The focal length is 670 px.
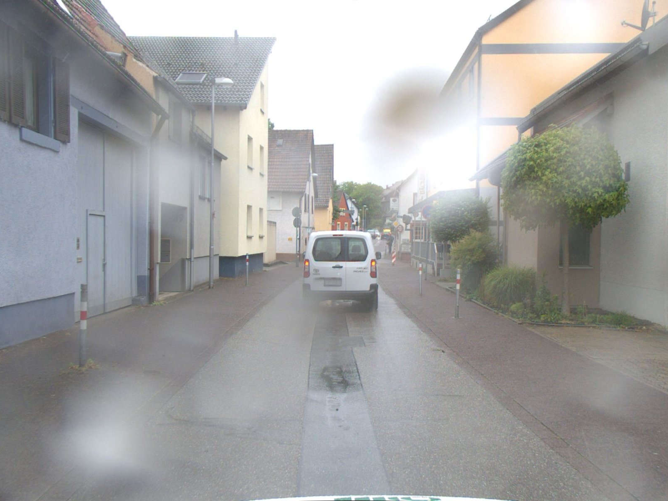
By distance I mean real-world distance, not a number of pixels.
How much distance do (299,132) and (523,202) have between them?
137 ft

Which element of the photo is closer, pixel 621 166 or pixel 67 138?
pixel 67 138

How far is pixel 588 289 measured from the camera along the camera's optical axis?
16.0 m

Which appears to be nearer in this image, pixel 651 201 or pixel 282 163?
pixel 651 201

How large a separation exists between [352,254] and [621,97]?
6.91 m

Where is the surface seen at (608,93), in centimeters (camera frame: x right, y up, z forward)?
(647, 353, 1567)

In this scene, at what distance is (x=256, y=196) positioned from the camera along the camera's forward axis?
29.9 m

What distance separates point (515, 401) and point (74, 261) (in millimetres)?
7721

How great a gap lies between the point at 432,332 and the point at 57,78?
724 centimetres

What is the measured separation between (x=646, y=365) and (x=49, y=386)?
281 inches

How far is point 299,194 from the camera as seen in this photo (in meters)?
51.0

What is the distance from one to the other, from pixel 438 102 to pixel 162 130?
27.3 meters

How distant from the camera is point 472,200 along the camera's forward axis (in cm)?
2566

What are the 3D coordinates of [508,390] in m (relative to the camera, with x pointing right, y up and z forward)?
(1.88, -1.43, 7.19)

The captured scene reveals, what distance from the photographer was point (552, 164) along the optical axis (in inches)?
523

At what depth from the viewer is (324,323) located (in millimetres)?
15043

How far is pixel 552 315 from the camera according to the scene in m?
13.4

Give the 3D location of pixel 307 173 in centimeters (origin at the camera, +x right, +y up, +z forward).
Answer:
(-206, 559, 5182)

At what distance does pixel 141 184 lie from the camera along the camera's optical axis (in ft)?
52.0

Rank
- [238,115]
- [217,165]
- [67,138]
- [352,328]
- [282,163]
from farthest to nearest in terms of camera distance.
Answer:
1. [282,163]
2. [238,115]
3. [217,165]
4. [352,328]
5. [67,138]

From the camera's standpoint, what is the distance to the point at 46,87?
10283 millimetres

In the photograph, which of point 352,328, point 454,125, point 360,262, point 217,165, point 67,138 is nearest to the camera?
point 67,138
